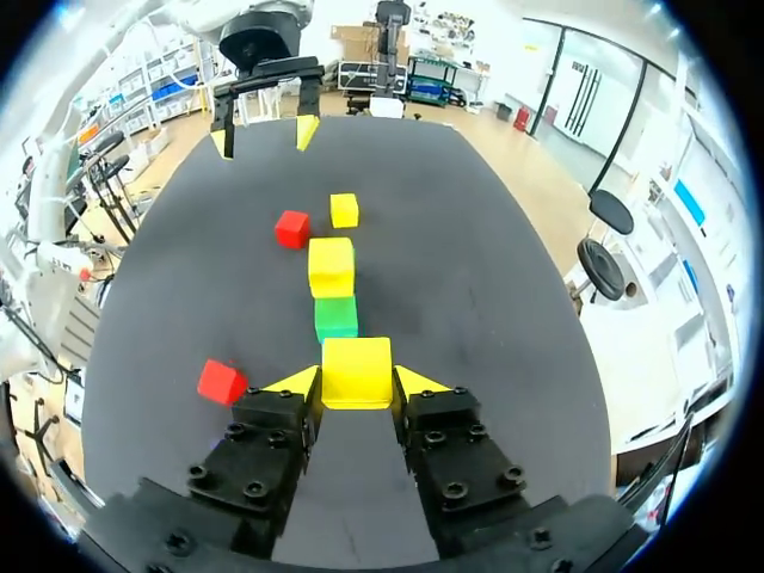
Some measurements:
Edge to edge, how wide is the yellow cube seen at (356, 367) (m)? Return JSON. -> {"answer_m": 0.029}
how far is the yellow cube seen at (356, 367) from the red cube seen at (293, 227) in real life
I need it in m. Return JSON. -> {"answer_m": 0.208}
